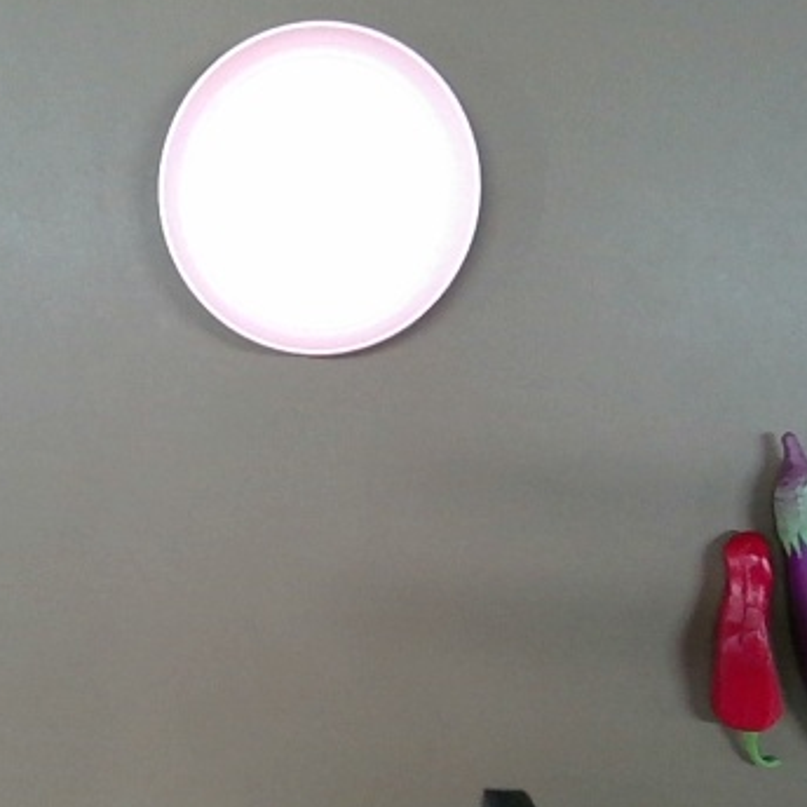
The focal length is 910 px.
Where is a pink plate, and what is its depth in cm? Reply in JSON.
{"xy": [172, 186], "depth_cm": 56.6}
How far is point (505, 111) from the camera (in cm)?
57.3
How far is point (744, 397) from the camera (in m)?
0.602
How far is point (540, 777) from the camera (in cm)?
65.3
